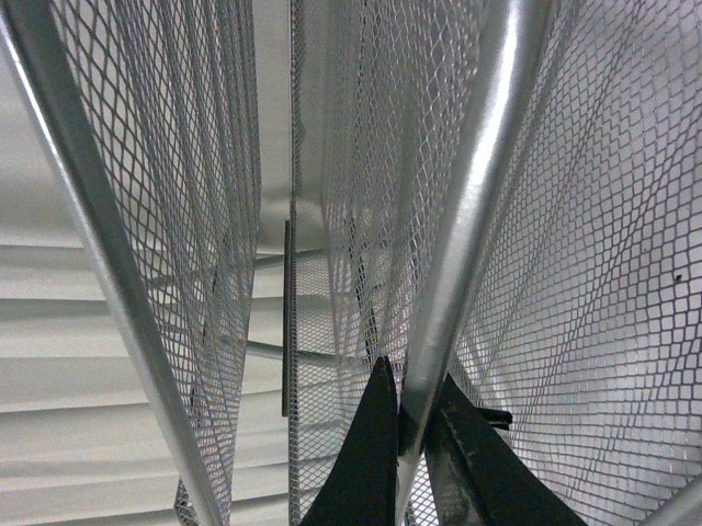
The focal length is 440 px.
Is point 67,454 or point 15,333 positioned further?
point 67,454

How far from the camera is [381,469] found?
0.07 m

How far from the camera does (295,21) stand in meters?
0.32

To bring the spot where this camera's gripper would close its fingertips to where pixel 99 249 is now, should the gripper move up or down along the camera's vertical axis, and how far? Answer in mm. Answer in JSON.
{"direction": "up", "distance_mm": 26}

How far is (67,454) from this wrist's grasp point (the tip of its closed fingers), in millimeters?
693

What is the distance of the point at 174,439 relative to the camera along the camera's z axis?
9.9 centimetres

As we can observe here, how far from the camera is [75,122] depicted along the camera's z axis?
0.209ft

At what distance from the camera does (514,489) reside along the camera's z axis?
63 millimetres

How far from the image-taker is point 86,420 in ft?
1.89

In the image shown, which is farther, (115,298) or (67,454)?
(67,454)

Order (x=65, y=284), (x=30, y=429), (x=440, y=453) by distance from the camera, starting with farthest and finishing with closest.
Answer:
1. (x=30, y=429)
2. (x=65, y=284)
3. (x=440, y=453)

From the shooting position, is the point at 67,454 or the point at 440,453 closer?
the point at 440,453

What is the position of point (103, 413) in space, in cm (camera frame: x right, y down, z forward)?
(-32.9, 19.3, 57.5)

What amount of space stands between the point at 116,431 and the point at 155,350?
62.4cm

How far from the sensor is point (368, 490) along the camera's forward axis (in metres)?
0.06

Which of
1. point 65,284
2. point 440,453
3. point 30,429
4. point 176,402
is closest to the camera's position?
point 440,453

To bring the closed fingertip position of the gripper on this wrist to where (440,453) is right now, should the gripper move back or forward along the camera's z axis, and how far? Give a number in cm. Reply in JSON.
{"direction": "back", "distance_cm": 3.1}

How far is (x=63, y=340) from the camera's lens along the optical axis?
48.4 centimetres

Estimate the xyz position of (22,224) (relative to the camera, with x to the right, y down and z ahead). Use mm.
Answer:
(-315, -43, 414)

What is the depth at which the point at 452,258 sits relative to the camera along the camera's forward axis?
6.7 centimetres

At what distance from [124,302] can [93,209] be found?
1.7 cm

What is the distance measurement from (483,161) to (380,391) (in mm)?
46

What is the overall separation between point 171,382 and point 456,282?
0.06 m

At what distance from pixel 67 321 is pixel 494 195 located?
0.53 meters

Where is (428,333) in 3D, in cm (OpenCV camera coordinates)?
(1.3, 1.1, 7.4)

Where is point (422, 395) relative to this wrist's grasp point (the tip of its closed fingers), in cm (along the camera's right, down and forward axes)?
(0.5, 0.0, -2.1)
